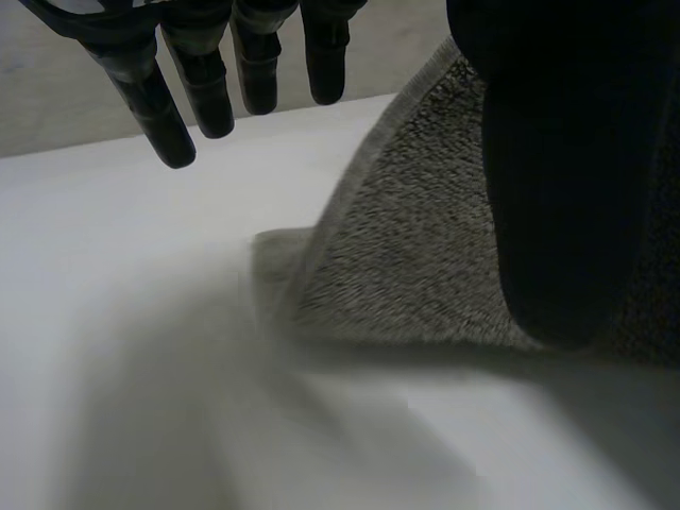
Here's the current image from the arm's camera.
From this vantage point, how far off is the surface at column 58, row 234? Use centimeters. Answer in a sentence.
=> The z-distance from the camera to the surface at column 58, row 234 is 37.4 centimeters.
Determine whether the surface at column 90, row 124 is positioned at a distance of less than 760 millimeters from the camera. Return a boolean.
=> True
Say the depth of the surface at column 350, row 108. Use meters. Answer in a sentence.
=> Looking through the camera, the surface at column 350, row 108 is about 0.731 meters away.
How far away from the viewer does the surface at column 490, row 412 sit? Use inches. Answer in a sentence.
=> From the viewpoint of this photo, the surface at column 490, row 412 is 11.2 inches away.
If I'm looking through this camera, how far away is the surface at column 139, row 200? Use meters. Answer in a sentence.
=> The surface at column 139, row 200 is at a depth of 0.428 meters.
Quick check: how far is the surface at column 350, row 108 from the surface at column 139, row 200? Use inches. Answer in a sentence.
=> The real-world distance between the surface at column 350, row 108 and the surface at column 139, row 200 is approximately 16.8 inches.
